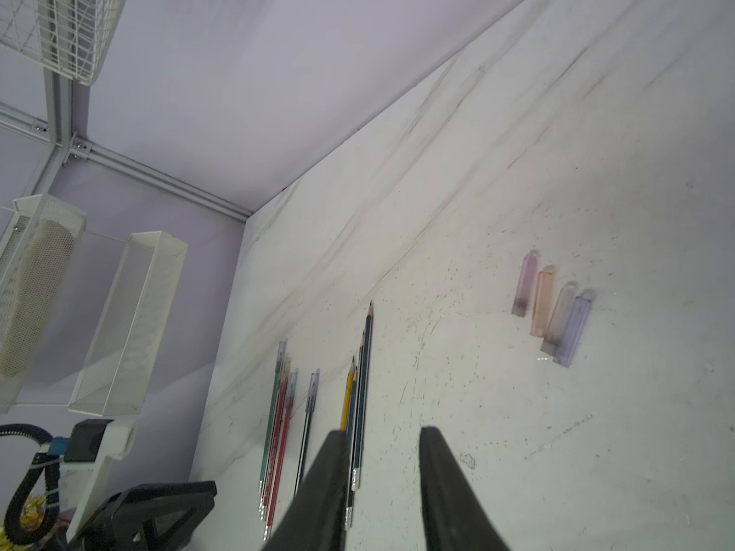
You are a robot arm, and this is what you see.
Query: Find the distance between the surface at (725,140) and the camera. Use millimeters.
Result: 178 mm.
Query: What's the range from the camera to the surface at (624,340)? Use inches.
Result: 7.6 in.
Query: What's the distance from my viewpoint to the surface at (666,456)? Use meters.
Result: 0.167 m.
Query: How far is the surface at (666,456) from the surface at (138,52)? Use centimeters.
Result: 73.8 cm.
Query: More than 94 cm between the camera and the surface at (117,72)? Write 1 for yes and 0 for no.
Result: 0
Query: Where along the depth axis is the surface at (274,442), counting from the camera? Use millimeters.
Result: 464 mm.
